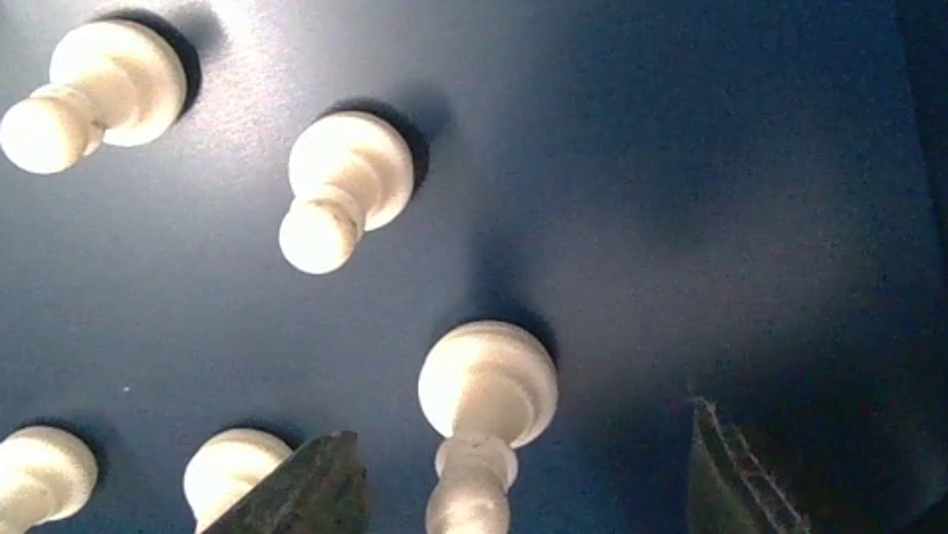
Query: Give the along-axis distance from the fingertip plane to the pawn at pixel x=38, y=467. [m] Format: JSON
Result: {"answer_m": 0.024}
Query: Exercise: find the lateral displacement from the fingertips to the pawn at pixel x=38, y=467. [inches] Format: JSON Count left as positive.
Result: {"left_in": 3.1}
